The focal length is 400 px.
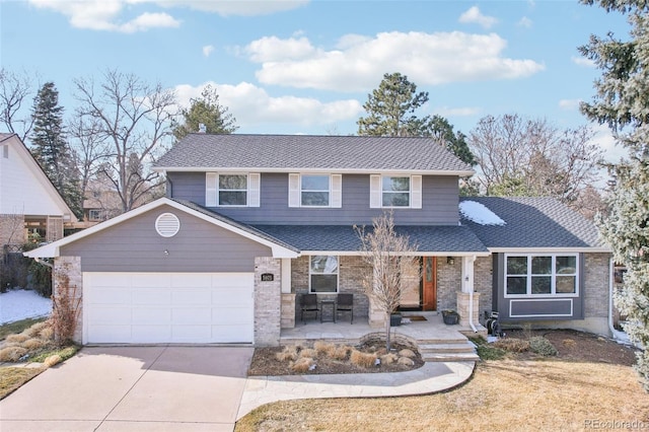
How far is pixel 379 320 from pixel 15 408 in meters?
9.30

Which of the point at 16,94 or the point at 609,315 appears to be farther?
the point at 16,94

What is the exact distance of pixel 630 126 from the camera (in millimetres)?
8969

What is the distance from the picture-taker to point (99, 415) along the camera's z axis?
301 inches

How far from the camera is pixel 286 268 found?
13336 millimetres

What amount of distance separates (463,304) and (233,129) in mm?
24493

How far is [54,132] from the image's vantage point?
107 ft

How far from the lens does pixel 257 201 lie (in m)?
14.7

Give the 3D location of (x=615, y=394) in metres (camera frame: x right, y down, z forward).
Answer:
(6.47, 3.98, 8.82)

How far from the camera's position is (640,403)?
8.41m

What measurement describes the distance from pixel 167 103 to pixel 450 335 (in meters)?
26.9

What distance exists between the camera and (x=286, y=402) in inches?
321

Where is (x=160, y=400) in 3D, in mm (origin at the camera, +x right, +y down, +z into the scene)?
(-3435, 3860, 8312)

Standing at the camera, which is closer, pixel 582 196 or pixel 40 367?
pixel 40 367

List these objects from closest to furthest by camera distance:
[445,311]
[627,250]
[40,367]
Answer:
[627,250], [40,367], [445,311]

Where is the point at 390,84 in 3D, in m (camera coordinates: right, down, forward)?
(5.17, -10.23, 30.88)

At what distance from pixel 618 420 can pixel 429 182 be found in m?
9.11

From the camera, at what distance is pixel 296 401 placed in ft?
27.0

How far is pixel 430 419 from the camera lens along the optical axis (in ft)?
24.6

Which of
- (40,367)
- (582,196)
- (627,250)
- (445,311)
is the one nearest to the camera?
(627,250)

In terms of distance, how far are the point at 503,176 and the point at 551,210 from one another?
52.1ft

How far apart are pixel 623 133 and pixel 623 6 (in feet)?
10.4

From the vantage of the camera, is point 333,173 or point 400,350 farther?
point 333,173
